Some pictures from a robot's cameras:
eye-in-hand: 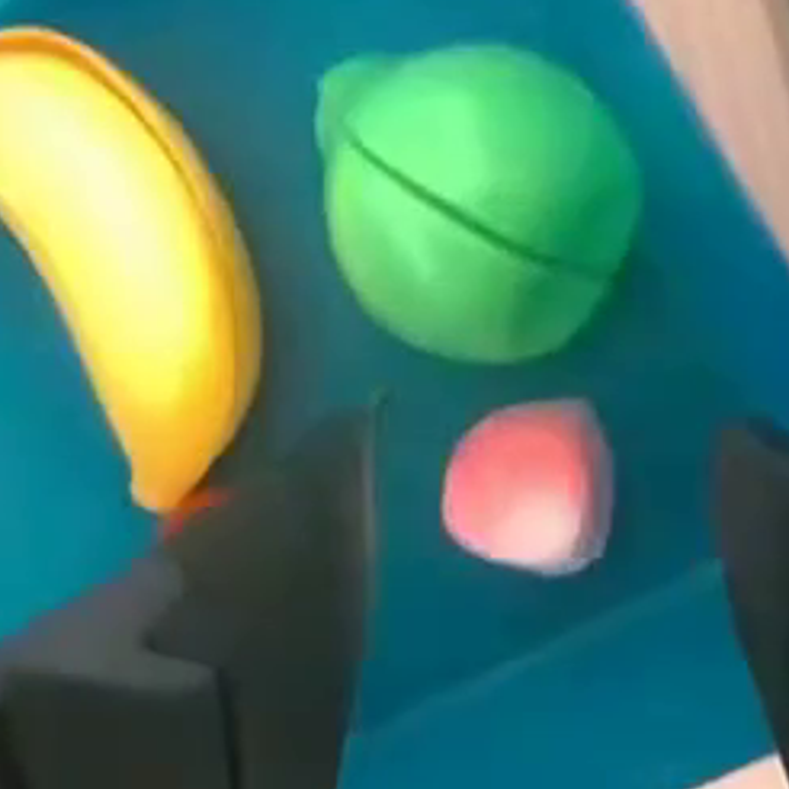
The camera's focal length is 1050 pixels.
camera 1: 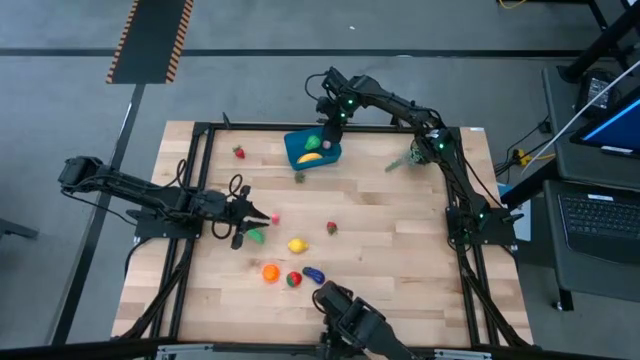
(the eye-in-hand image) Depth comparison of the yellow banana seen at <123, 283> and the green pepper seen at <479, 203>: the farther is the yellow banana.
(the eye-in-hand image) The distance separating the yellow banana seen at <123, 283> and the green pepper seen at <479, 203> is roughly 6.4 centimeters.
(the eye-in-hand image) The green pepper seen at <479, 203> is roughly 4.8 centimeters across.
